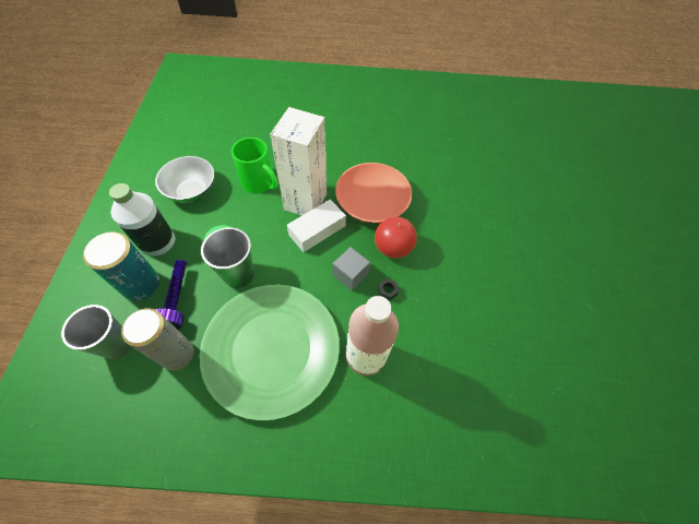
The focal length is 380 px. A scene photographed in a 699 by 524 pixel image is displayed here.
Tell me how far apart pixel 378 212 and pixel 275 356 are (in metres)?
0.34

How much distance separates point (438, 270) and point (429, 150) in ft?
1.03

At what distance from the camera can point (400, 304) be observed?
0.67 meters

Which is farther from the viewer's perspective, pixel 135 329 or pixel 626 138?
pixel 626 138

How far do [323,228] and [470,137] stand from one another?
44.6 cm

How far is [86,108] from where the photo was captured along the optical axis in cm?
224.8

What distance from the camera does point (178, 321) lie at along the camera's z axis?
608 millimetres

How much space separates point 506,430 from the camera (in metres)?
0.57

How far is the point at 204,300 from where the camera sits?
2.173 feet

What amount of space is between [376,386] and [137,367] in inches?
15.00

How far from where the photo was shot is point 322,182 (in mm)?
734

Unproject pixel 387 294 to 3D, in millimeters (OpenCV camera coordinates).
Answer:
(66, 56, 662)

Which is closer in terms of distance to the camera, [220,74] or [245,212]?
[245,212]

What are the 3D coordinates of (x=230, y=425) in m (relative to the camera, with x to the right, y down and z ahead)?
(-0.177, 0.243, 0.565)

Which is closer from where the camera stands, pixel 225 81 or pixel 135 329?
pixel 135 329

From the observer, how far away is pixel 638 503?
53.3 cm

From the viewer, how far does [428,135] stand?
2.912 feet
